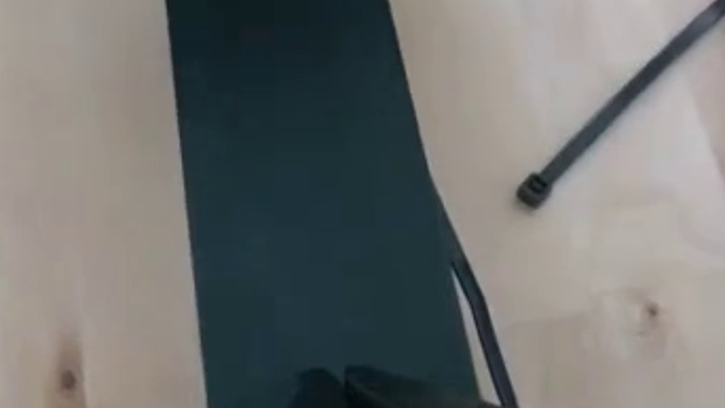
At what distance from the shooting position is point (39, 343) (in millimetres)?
175

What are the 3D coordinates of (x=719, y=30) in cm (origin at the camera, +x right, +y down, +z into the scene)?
(10.2, -4.9, 21.8)

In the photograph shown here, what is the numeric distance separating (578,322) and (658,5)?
103 millimetres

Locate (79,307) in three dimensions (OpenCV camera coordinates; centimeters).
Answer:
(-7.8, 2.8, 17.9)

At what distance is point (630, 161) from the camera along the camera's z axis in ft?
0.658

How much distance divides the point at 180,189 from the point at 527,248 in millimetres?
97

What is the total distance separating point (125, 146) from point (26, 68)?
4.5cm

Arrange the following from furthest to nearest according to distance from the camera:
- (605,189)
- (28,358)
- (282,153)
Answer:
1. (605,189)
2. (28,358)
3. (282,153)

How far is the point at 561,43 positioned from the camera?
0.709 ft

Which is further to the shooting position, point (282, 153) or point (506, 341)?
point (506, 341)

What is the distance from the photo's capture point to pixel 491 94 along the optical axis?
20.9cm

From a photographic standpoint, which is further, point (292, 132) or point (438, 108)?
point (438, 108)

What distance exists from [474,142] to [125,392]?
11.8cm

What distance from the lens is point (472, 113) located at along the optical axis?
0.676ft

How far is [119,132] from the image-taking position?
7.92 inches

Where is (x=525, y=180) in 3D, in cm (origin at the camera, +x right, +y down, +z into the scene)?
(4.3, -0.6, 19.2)

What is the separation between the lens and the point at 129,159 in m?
0.197

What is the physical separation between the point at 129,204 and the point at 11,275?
3.9 centimetres

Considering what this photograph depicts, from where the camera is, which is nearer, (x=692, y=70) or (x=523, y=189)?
(x=523, y=189)

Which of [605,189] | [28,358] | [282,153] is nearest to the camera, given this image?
[282,153]

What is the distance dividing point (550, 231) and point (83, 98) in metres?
0.142

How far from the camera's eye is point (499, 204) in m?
0.195

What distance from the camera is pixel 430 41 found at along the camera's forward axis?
216 millimetres
